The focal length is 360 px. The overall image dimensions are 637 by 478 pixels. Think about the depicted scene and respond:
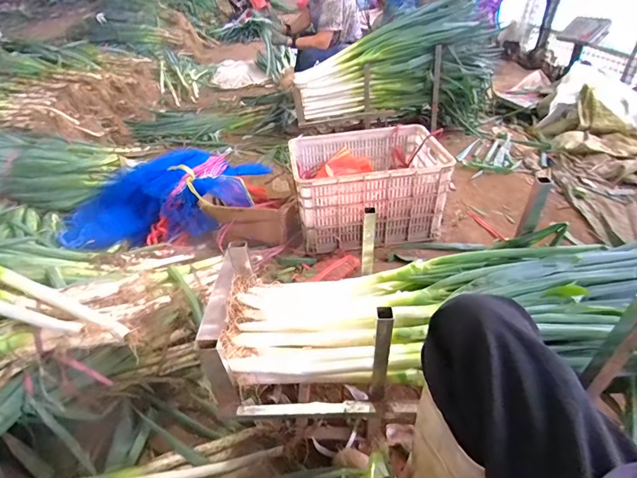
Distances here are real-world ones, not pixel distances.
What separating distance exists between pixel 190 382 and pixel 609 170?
5.611ft

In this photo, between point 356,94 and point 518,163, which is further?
point 356,94

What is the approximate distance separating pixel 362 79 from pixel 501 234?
115.1 centimetres

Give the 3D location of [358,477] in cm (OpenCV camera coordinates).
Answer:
(7.7, 46.1, 70.5)

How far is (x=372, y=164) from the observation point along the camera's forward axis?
1672 millimetres

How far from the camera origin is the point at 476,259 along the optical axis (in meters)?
0.833

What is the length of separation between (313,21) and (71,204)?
1732 mm

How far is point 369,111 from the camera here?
7.299ft

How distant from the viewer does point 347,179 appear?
124.6 centimetres

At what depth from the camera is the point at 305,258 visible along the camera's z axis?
4.466 ft

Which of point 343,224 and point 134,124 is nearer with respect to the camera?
point 343,224

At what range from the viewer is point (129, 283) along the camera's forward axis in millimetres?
882

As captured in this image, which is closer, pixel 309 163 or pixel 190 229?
pixel 190 229

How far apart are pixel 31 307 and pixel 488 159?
6.724 feet

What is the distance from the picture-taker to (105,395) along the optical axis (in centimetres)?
86.9

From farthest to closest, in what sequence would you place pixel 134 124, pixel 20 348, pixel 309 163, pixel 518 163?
1. pixel 134 124
2. pixel 518 163
3. pixel 309 163
4. pixel 20 348

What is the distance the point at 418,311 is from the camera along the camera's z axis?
76.2 centimetres

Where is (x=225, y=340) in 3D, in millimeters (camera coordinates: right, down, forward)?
(-193, 209, 755)

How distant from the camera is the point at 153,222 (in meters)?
1.426

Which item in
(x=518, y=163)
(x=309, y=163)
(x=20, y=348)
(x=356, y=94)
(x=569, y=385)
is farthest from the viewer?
(x=356, y=94)

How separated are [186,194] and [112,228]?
0.953ft

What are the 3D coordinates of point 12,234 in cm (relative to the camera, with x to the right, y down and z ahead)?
(-100.2, -1.6, 119.8)

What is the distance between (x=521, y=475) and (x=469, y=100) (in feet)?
6.836
